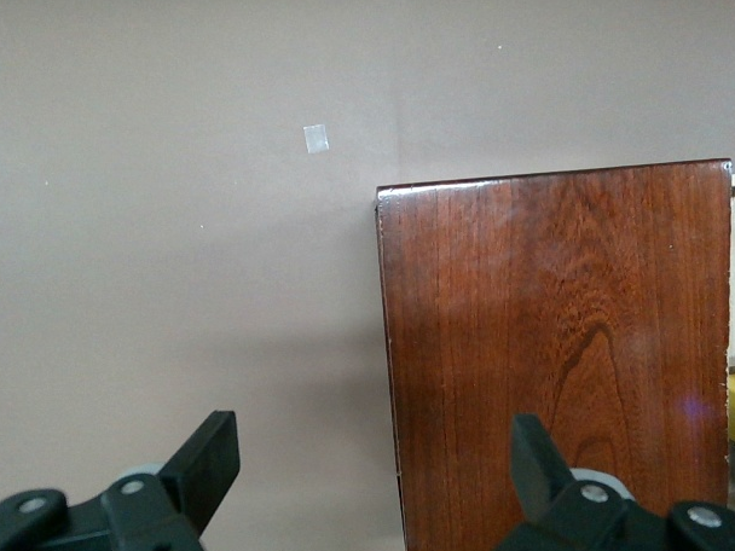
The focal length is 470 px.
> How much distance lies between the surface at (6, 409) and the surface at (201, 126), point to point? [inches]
16.5 in.
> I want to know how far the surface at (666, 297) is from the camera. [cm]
34.6 cm.
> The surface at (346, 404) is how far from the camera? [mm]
565 mm.
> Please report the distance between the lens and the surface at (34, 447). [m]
0.569 m.
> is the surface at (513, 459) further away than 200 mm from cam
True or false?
False.
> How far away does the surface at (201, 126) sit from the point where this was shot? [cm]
53.2 cm.
